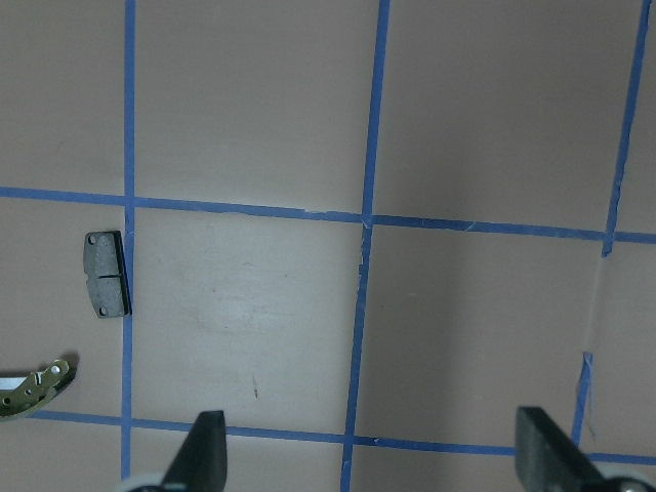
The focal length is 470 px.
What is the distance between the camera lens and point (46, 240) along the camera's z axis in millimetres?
487

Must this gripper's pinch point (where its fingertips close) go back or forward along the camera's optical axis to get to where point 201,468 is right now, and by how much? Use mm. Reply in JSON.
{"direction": "back", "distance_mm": 41}

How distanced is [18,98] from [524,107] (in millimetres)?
496

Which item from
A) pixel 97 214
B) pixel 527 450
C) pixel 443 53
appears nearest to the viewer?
pixel 527 450

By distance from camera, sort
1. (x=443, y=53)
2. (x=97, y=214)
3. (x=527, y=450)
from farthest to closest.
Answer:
(x=97, y=214), (x=443, y=53), (x=527, y=450)

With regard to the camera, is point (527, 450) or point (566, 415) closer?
point (527, 450)

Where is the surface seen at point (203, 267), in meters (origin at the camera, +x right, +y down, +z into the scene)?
(-0.133, 0.023, 0.488)

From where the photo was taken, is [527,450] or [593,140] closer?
[527,450]

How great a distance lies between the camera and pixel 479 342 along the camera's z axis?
0.494m

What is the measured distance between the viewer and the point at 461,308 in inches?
19.23

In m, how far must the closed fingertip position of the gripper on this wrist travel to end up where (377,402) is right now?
0.363

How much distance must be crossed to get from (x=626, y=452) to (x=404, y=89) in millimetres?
452

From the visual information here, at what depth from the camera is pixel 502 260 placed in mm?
481

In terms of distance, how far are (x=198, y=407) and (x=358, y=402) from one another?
172 millimetres

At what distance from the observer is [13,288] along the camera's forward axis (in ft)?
1.622

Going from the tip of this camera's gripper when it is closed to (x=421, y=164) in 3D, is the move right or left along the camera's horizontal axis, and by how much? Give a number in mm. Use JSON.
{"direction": "right", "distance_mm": 76}

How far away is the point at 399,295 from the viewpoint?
1.601 ft

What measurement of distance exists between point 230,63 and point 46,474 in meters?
0.488

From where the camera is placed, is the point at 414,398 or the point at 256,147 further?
the point at 414,398

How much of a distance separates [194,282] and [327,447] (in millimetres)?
228

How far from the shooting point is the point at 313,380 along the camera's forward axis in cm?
50.3

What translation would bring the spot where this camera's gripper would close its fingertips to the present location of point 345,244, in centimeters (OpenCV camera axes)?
(0.2, -5.9, 32.1)

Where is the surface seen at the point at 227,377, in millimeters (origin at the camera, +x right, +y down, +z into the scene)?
(-112, 141, 504)

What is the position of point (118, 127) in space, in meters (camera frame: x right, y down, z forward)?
(-0.212, -0.116, 0.469)

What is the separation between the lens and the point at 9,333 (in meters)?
0.501

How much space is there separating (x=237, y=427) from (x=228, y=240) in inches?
8.05

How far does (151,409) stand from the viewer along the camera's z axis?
511 mm
